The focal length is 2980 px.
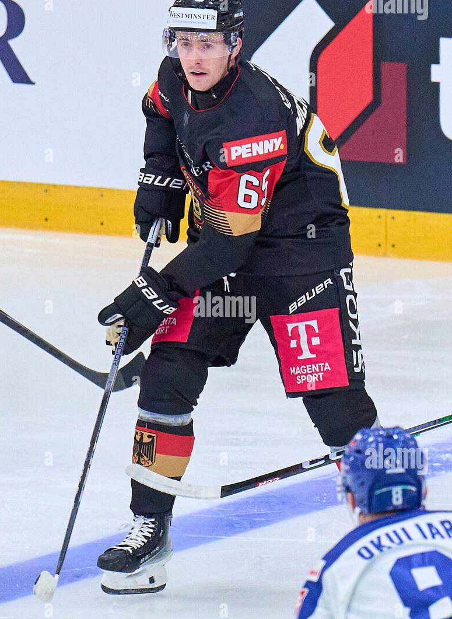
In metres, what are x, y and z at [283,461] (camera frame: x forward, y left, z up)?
(8.57, -0.16, -0.44)

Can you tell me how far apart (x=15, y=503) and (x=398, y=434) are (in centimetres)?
386

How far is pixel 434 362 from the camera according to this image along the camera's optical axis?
10765 millimetres

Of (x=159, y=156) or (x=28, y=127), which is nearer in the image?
(x=159, y=156)

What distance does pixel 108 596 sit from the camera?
21.5ft

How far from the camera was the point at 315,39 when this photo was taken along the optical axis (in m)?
13.7

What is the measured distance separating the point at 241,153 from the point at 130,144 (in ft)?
27.2

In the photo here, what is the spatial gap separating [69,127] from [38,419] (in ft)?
17.4

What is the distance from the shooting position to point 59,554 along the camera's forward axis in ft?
22.0

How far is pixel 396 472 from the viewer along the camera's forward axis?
3823 millimetres

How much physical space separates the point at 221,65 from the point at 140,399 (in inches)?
33.6

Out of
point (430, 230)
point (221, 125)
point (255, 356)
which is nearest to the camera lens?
point (221, 125)

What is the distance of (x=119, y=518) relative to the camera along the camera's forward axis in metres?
7.58

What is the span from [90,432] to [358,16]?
4947 millimetres

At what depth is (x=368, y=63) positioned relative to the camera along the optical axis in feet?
44.5

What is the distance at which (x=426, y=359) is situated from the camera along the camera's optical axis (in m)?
10.8

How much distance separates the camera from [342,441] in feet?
21.3

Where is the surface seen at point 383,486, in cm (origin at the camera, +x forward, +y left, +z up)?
(382, -20, -23)

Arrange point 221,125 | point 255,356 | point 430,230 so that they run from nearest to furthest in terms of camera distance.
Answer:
1. point 221,125
2. point 255,356
3. point 430,230

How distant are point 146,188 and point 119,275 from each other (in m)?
6.20

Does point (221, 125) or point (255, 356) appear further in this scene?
point (255, 356)

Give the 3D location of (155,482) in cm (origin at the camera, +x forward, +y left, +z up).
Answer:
(631, 15, -37)

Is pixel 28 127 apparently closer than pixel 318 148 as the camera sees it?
No
